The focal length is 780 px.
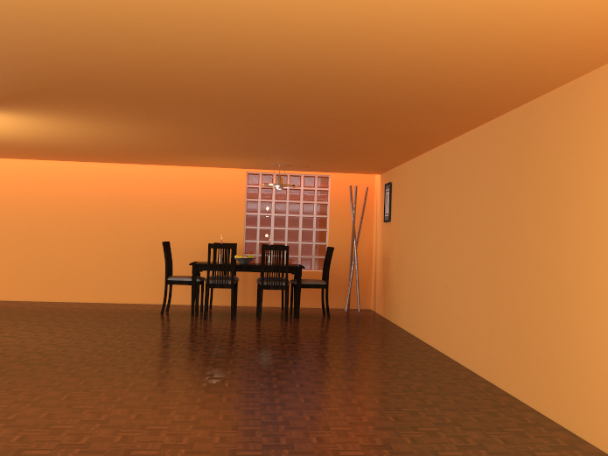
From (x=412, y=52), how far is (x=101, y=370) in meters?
2.97

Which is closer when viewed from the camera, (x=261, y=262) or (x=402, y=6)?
(x=402, y=6)

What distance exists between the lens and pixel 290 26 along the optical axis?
3036mm

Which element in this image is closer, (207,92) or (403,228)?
(207,92)

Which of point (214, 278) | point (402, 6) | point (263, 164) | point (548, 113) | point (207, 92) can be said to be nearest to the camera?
point (402, 6)

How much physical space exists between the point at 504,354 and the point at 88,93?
9.77 feet

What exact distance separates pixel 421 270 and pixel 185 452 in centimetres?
426

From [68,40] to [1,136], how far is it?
4122 millimetres

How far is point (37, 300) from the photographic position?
980 centimetres

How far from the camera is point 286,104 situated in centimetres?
483

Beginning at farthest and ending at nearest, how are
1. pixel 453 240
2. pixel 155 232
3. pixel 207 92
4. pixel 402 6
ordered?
pixel 155 232, pixel 453 240, pixel 207 92, pixel 402 6

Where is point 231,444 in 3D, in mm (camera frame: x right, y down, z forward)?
(-307, 917, 3360)

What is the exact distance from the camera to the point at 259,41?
3.29m

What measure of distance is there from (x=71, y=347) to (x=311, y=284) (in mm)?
3311

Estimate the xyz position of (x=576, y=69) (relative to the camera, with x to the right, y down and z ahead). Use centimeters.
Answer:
(127, -74, 354)

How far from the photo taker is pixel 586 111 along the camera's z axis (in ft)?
11.9

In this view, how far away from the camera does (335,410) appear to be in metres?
4.05

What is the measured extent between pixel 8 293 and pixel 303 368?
18.8ft

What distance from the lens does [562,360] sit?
12.6 feet

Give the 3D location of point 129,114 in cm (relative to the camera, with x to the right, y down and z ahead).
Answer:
(-122, -80, 549)

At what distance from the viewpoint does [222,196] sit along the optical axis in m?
9.95

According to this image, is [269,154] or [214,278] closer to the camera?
[269,154]

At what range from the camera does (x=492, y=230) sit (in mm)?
5035
